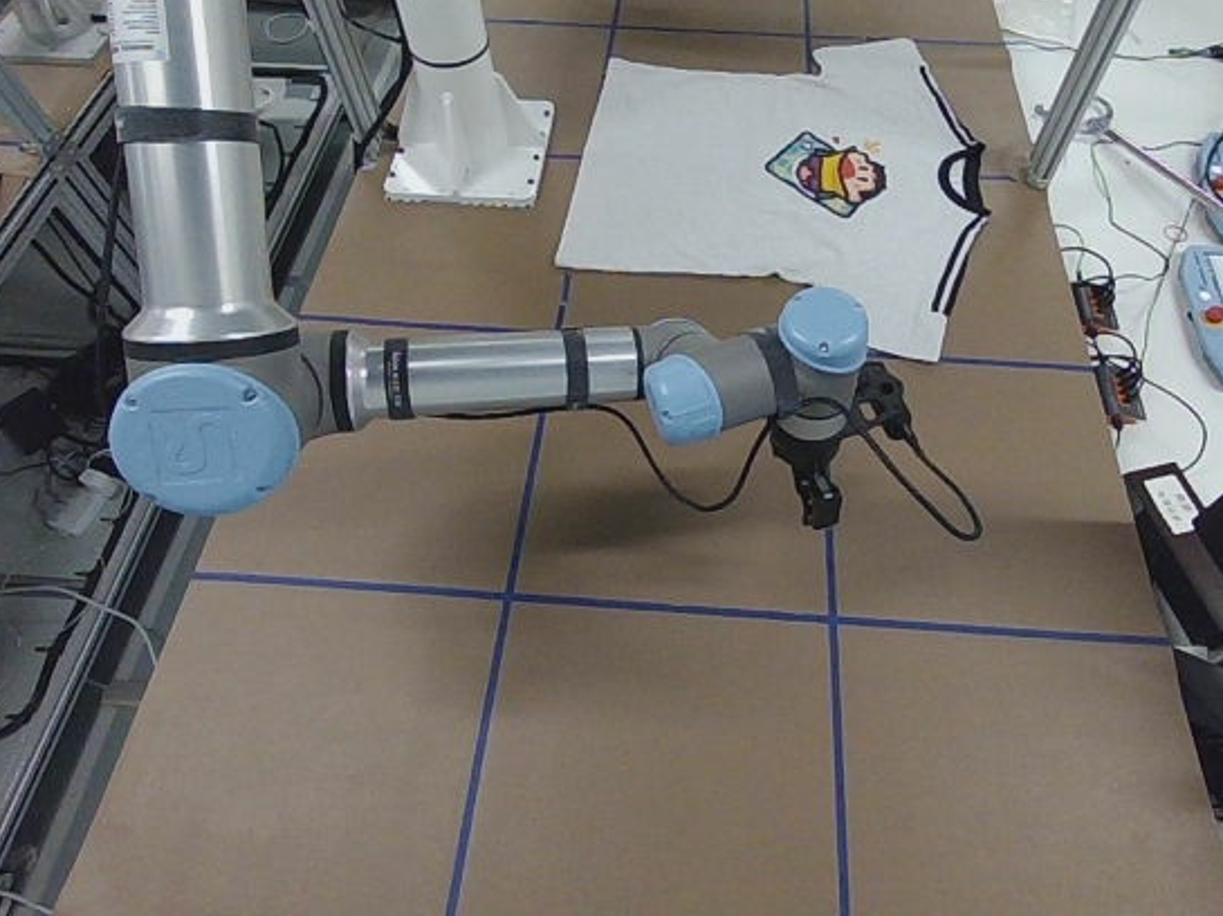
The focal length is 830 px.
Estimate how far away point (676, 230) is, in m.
1.38
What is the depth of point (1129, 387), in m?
1.29
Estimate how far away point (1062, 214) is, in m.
1.55
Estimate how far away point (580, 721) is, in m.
0.94
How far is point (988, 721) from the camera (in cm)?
94.3
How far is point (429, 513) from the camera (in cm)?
108.9
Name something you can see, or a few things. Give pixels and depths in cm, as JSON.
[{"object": "black power strip plugs", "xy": [1120, 385], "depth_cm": 129.2}]
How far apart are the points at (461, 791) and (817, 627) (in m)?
0.44
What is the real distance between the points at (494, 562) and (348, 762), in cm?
26.8
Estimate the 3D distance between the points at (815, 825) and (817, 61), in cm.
133.8
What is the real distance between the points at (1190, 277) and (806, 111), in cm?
73.0
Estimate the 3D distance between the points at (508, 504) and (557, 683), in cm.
24.3
